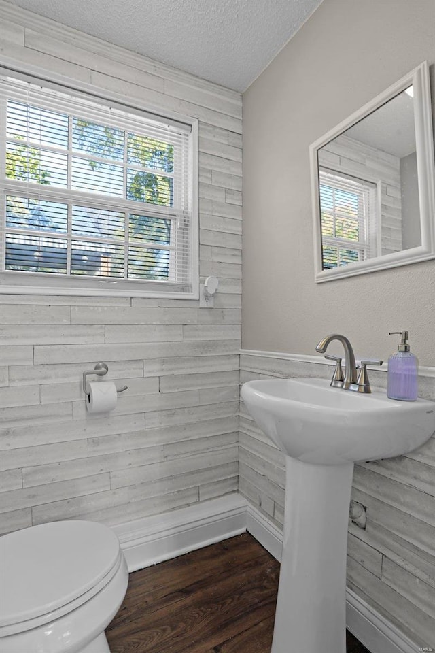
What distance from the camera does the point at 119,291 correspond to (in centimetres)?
169

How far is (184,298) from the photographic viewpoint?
72.7 inches

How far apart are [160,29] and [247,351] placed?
1.62m

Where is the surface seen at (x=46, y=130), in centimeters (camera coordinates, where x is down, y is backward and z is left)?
(-89, -159, 78)

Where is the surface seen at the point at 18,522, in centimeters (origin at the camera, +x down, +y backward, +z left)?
(83, -148, 84)

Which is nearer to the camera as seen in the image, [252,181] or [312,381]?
[312,381]

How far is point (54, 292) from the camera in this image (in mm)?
1551

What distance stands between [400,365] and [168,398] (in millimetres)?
1137

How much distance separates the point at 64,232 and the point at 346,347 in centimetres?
133

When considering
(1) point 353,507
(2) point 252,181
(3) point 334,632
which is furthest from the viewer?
(2) point 252,181

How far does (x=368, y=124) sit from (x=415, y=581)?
155cm

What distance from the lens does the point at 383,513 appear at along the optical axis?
1204 mm

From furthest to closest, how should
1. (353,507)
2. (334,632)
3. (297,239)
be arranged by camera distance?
1. (297,239)
2. (353,507)
3. (334,632)

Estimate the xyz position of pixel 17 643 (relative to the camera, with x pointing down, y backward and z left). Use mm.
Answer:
(760, -838, 481)

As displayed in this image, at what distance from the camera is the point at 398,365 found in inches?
41.4

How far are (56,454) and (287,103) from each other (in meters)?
1.97

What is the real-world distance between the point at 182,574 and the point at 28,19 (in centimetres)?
257

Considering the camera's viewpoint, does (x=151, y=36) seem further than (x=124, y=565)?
Yes

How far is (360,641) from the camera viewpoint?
4.12 ft

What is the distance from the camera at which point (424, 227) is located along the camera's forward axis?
1081mm

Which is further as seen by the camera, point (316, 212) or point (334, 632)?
point (316, 212)

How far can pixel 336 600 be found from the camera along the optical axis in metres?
1.10

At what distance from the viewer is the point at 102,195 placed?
1703 mm
